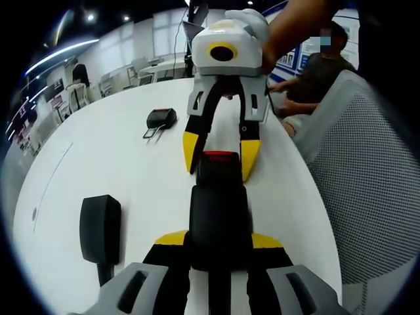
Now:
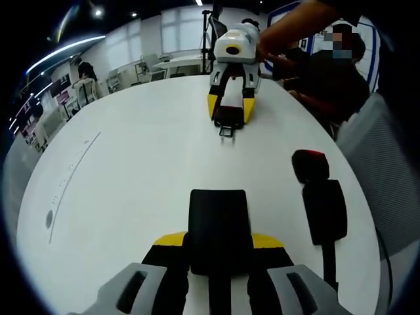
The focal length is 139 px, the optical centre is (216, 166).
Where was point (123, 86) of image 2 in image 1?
[115, 90]
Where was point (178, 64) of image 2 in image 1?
[166, 68]
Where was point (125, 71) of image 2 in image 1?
[117, 74]
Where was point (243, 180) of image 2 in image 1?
[142, 183]
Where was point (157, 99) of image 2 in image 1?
[120, 107]
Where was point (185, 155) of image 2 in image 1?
[112, 160]
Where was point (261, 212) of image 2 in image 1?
[146, 215]
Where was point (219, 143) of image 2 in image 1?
[140, 147]
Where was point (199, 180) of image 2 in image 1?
[112, 181]
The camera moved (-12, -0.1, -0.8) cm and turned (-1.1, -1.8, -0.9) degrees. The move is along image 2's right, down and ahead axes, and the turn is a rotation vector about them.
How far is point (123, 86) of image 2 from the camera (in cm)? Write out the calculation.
In image 1: (115, 90)
Lens distortion: too large to triangulate
Depth ≈ 276.0 cm
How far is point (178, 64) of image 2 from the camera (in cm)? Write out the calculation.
In image 1: (166, 68)
Lens distortion: too large to triangulate
Depth ≈ 137.1 cm
